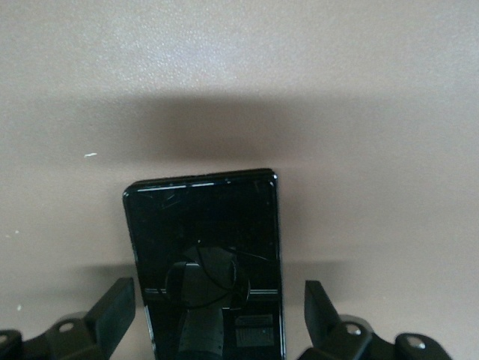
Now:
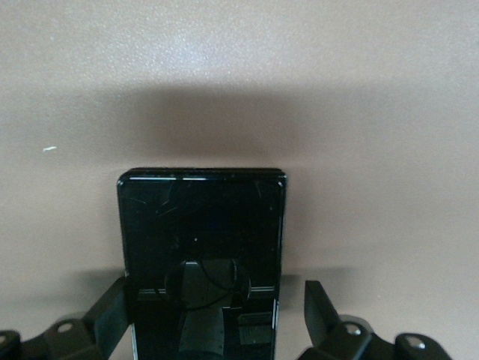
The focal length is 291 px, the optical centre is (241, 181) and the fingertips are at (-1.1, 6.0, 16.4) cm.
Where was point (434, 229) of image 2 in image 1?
[429, 230]
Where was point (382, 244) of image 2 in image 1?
[378, 243]
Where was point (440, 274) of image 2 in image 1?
[437, 274]
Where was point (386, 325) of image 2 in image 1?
[385, 323]
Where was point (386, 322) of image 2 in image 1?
[386, 320]
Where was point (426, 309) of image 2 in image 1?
[425, 308]
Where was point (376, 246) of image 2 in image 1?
[372, 245]
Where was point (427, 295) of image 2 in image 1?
[425, 294]
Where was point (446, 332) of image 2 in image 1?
[445, 332]
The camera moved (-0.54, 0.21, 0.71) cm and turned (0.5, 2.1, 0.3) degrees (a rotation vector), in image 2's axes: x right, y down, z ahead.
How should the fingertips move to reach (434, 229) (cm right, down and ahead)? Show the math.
In image 1: (429, 230)
Lens distortion: small
Without the rotation = (429, 230) rotated by (-0.5, -2.1, -0.3) degrees = (415, 231)
Parallax in x = 415 - 434 = -19 px
Pixels from centre = 415 - 241 = 174 px
Depth = (focal length * move right - pixels from centre * move ahead) / parallax = (291 * (-0.54) - 174 * 0.71) / (-19) = (-157.14 - 123.54) / (-19) = -280.68 / (-19) = 14.8 cm
Right of the camera: about 10.0 cm
Down from the camera: about 2.5 cm
From the fingertips = (right, down, depth) - fingertips = (10.0, 2.5, 14.8) - (-1.1, 6.0, 16.4) = (11.1, -3.5, -1.6) cm
Is that point where the fingertips would close? no
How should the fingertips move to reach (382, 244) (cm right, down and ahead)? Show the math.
In image 1: (378, 243)
Lens distortion: small
Without the rotation = (378, 243) rotated by (-0.5, -2.1, -0.3) degrees = (366, 244)
Parallax in x = 366 - 382 = -16 px
Pixels from centre = 366 - 241 = 125 px
Depth = (focal length * move right - pixels from centre * move ahead) / parallax = (291 * (-0.54) - 125 * 0.71) / (-16) = (-157.14 - 88.75) / (-16) = -245.89 / (-16) = 15.4 cm
Right of the camera = (x - centre x) * depth / focal length = (382 - 241) * 15.4 / 291 = 7.5 cm
Down from the camera = (y - centre y) * depth / focal length = (244 - 181) * 15.4 / 291 = 3.3 cm
From the fingertips = (right, down, depth) - fingertips = (7.5, 3.3, 15.4) - (-1.1, 6.0, 16.4) = (8.6, -2.7, -1.0) cm
Is that point where the fingertips would close? no
